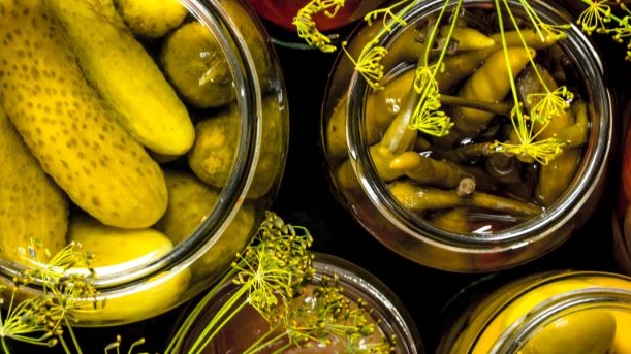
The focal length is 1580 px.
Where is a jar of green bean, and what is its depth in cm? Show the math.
Location: (471, 131)
Edge pixels: (329, 175), (607, 89)
Span in the image = √((607 − 329)² + (175 − 89)²) = 291 px
Real span ≈ 7.7 cm
Depth = focal length × real span / span in the image = 1580 × 7.7 / 291 = 41.8 cm
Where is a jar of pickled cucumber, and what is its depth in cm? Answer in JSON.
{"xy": [90, 116], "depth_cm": 39.8}
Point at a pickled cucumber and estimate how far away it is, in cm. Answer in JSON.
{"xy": [66, 113], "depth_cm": 39.6}
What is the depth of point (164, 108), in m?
0.399
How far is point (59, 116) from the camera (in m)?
0.396
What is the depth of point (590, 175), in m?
0.417
